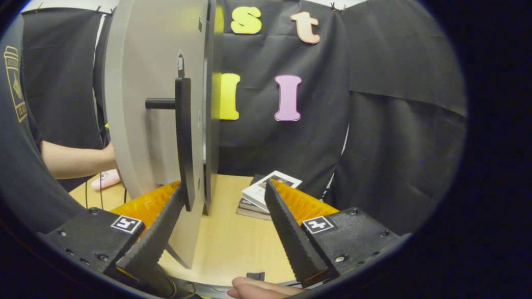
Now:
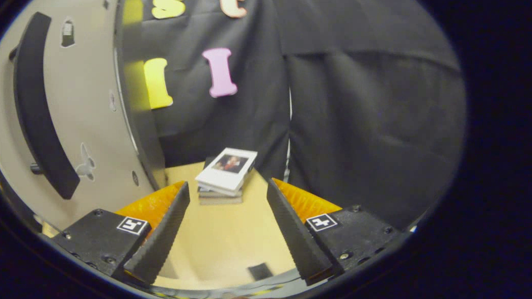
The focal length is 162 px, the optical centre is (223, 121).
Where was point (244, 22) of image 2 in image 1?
[318, 49]
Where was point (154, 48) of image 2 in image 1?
[231, 63]
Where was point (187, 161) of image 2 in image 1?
[237, 174]
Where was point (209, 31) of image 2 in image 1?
[283, 55]
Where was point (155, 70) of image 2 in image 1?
[229, 84]
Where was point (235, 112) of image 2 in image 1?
[293, 138]
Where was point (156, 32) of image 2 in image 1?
[233, 47]
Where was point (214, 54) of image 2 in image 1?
[285, 80]
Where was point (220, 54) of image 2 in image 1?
[291, 81]
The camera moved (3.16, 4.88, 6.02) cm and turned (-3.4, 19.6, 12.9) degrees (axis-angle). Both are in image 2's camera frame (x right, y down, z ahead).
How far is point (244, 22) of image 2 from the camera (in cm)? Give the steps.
Match in image 1: (318, 49)
Lens distortion: too large to triangulate
Estimated depth ≈ 72.3 cm
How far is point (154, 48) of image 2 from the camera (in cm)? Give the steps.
Match in image 1: (231, 63)
Lens distortion: too large to triangulate
Estimated depth ≈ 68.2 cm
